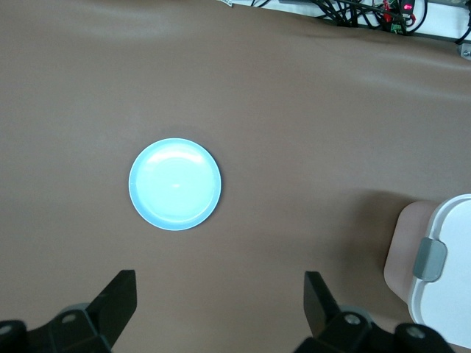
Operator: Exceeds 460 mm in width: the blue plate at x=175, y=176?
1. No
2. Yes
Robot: 1. No
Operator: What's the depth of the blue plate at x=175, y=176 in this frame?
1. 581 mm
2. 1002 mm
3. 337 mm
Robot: 1. 581 mm
